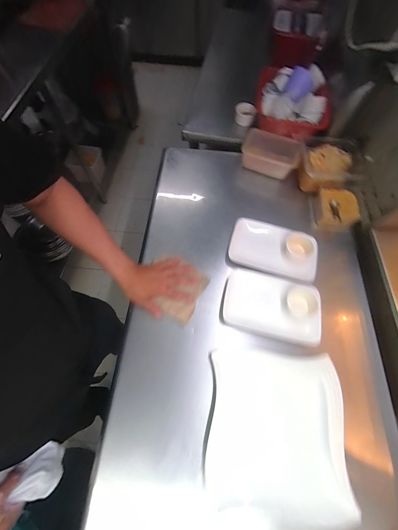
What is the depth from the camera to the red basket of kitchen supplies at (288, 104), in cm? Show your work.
Edge pixels: (297, 66), (297, 141)
Actual span across the line of sight: about 23.9 cm
Apparent span = 141 - 66 = 75 px
Focal length: about 210 px
Distance from the camera = focal length * actual span / apparent span = 210 * 23.9 / 75 = 66.9 cm
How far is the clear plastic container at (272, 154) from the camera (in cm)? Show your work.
Edge pixels: (242, 145), (299, 164)
Actual span across the line of sight: about 20.1 cm
Apparent span = sqrt((299 - 242)^2 + (164 - 145)^2) = 60 px
Distance from the camera = focal length * actual span / apparent span = 210 * 20.1 / 60 = 70.3 cm
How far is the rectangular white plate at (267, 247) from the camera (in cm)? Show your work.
Edge pixels: (230, 239), (317, 261)
Actual span across the line of sight: about 23.9 cm
Apparent span = sqrt((317 - 230)^2 + (261 - 239)^2) = 90 px
Distance from the camera = focal length * actual span / apparent span = 210 * 23.9 / 90 = 55.8 cm
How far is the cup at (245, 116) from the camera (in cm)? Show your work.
Edge pixels: (245, 102), (245, 127)
Actual span across the line of sight: about 8.6 cm
Apparent span = 127 - 102 = 25 px
Distance from the camera = focal length * actual span / apparent span = 210 * 8.6 / 25 = 72.2 cm
